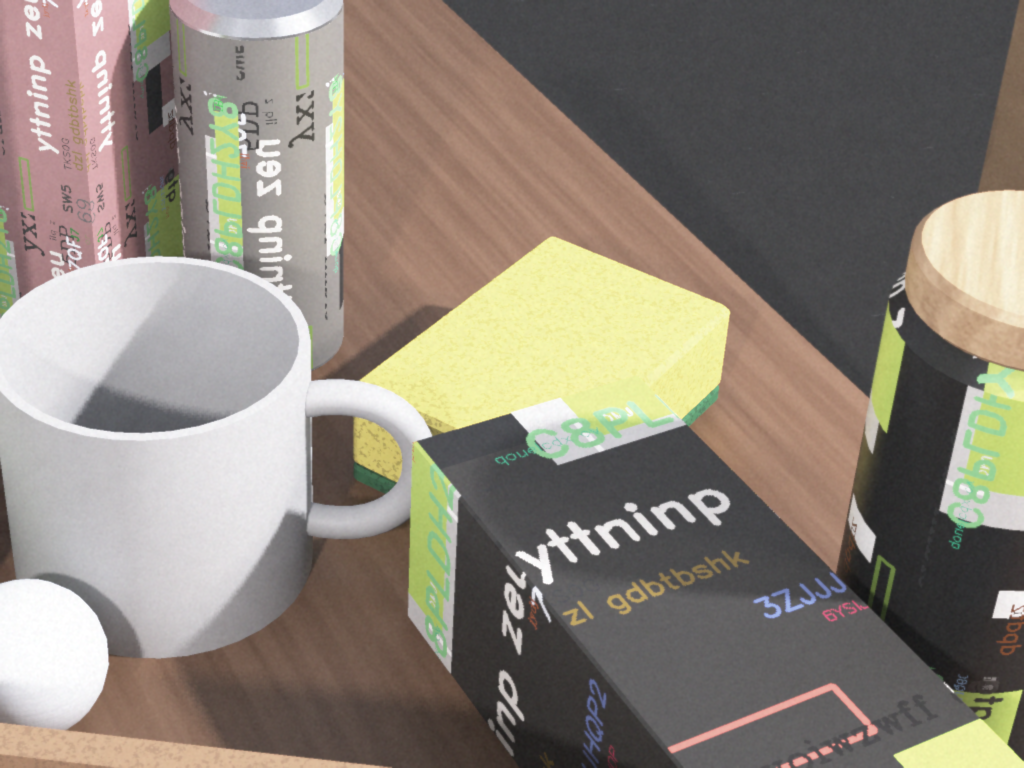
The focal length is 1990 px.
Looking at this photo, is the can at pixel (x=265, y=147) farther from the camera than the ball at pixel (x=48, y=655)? yes
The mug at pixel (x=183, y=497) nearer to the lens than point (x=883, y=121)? yes
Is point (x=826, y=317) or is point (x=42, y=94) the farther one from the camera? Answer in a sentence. Depth comparison of point (x=826, y=317) and point (x=42, y=94): the farther is point (x=826, y=317).
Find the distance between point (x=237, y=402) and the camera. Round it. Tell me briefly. Point (x=237, y=402) is at a depth of 24 inches.
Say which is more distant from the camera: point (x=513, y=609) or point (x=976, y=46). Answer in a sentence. In this photo, of point (x=513, y=609) and point (x=976, y=46), the more distant one is point (x=976, y=46).
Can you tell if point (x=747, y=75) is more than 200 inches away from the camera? no
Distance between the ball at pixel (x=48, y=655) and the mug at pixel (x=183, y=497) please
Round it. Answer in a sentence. The mug at pixel (x=183, y=497) lies at a distance from the ball at pixel (x=48, y=655) of about 2 inches.
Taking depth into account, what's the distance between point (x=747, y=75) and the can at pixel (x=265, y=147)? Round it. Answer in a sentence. The direct distance between point (x=747, y=75) and the can at pixel (x=265, y=147) works out to 93 inches.
